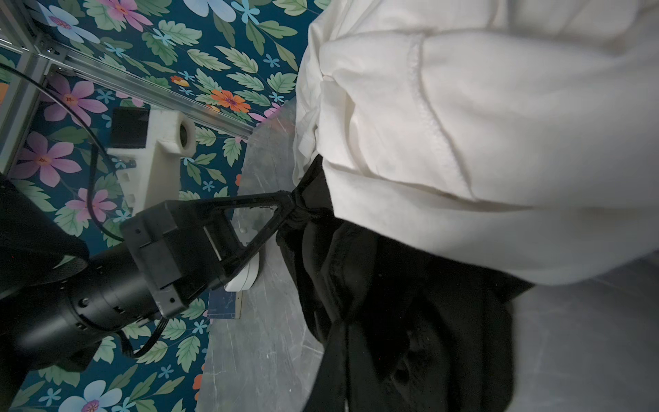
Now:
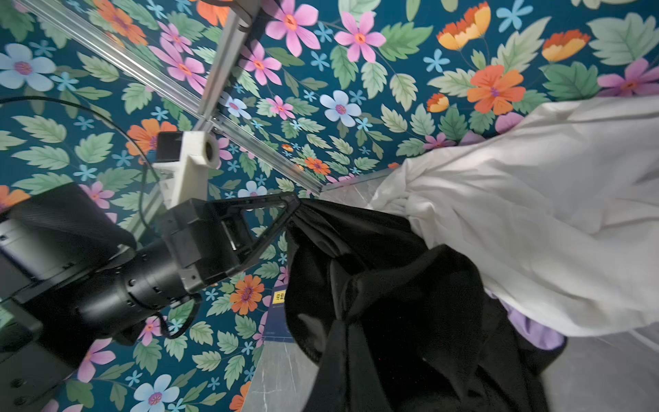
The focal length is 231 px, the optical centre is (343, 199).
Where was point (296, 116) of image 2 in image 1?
[151, 20]
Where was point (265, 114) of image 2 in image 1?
[110, 27]
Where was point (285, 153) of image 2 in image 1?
[183, 90]
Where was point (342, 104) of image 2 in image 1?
out of view
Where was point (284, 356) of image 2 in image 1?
[226, 333]
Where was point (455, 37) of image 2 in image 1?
out of view
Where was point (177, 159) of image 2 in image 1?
moved
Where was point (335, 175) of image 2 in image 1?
[259, 111]
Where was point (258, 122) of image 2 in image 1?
[115, 46]
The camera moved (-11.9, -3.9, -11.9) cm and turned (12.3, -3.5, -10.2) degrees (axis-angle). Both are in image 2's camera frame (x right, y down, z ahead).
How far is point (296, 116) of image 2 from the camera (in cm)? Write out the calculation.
Same point in image 1: (151, 20)
Lens distortion: small, but non-square pixels can throw off triangulation
Depth by eye ≈ 54.6 cm
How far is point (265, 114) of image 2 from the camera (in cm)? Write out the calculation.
Same point in image 1: (110, 27)
Lens distortion: small, but non-square pixels can throw off triangulation
Depth by eye ≈ 57.5 cm
